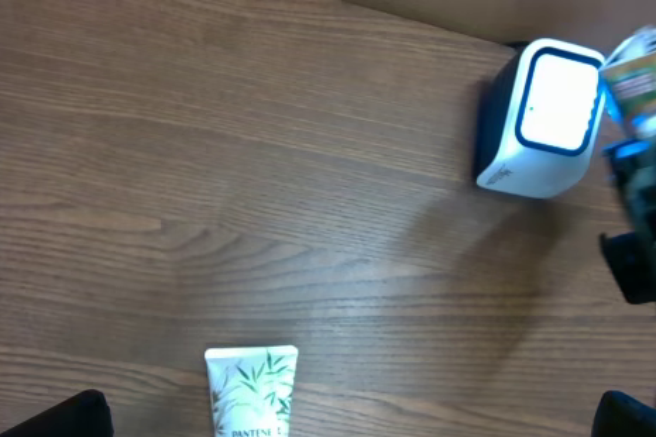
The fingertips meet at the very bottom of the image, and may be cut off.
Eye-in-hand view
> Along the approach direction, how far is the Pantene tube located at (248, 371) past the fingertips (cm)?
23.1 cm
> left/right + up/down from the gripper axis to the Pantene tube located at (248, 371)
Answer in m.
left: 0.080 m and down: 0.184 m
